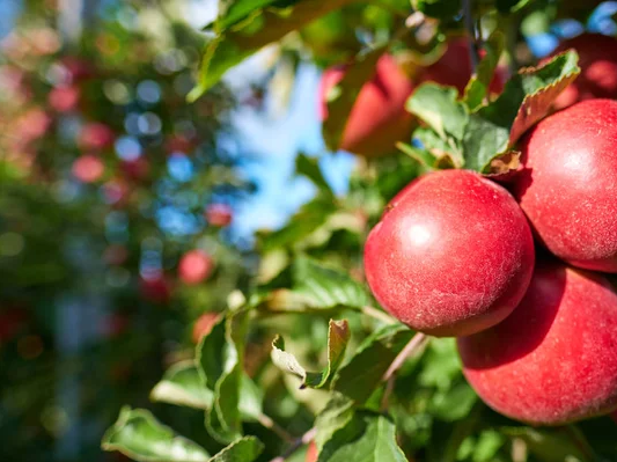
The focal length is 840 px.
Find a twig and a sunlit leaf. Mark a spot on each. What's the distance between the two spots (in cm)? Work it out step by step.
Twig: pixel (398, 365), depth ≈ 40.7 cm
Sunlit leaf: pixel (332, 357), depth ≈ 35.3 cm
Gap across the image ≈ 3.3 cm
Depth gap = 40.7 − 35.3 = 5.4 cm
Distance = √(gap across the image² + depth gap²) = √(3.3² + 5.4²) = 6.3 cm
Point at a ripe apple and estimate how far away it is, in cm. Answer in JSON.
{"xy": [558, 350], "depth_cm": 36.8}
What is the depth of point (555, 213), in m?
0.361
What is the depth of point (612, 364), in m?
0.372
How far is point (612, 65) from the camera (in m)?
0.465
